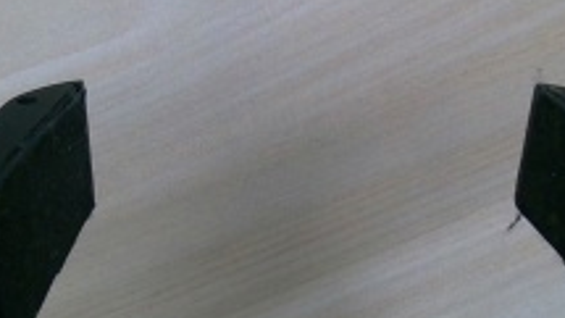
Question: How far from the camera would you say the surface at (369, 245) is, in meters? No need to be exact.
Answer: 0.16 meters

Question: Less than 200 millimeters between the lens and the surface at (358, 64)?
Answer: yes

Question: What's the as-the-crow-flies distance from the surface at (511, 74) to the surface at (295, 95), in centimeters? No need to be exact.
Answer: 6 centimeters

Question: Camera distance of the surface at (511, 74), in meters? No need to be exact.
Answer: 0.16 meters

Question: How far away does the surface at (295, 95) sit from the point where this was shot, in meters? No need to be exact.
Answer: 0.16 meters

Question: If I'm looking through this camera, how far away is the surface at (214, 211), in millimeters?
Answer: 156 millimeters

